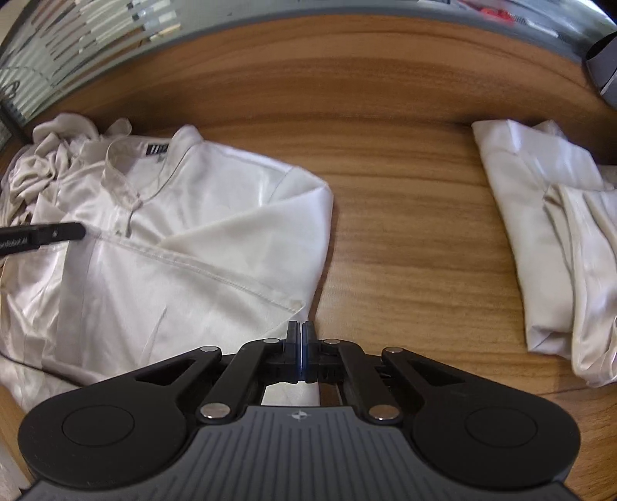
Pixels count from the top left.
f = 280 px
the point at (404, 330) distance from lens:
7.7 inches
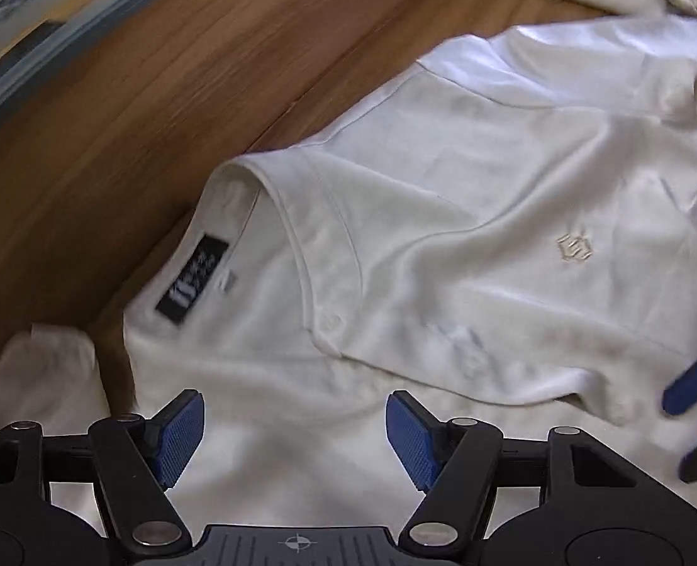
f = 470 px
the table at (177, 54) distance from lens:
9.2 inches
